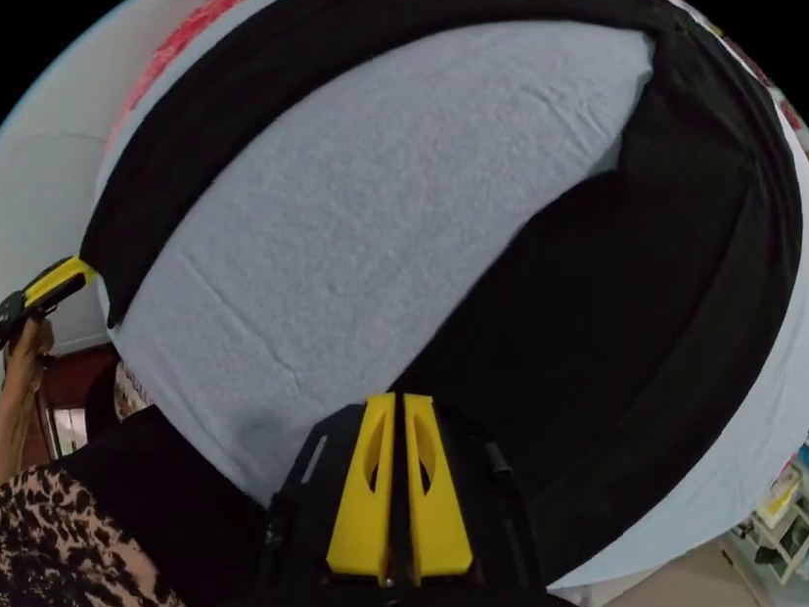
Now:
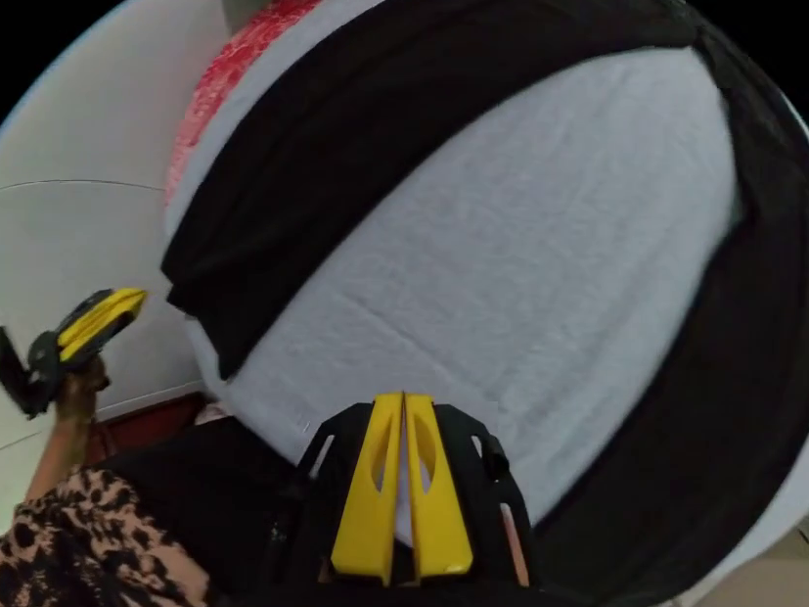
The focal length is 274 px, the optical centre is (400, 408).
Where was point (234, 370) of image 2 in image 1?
moved
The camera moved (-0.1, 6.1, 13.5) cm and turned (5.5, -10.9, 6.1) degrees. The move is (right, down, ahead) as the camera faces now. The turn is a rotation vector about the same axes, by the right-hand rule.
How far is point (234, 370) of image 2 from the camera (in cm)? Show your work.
Same point in image 1: it moved, so can't triangulate
Depth: about 18.0 cm
